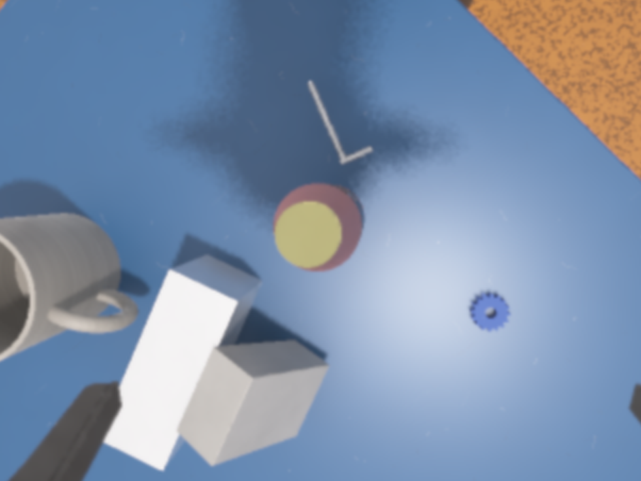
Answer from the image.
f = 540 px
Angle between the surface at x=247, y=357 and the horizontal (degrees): 90 deg
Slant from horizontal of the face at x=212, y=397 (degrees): 28 deg
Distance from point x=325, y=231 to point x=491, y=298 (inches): 7 inches
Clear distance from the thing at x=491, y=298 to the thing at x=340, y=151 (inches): 5 inches
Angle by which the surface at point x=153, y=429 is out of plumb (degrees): 90 deg
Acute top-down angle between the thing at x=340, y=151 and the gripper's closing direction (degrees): 66 deg
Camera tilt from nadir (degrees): 8 deg
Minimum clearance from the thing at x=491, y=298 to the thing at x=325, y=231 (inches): 4 inches
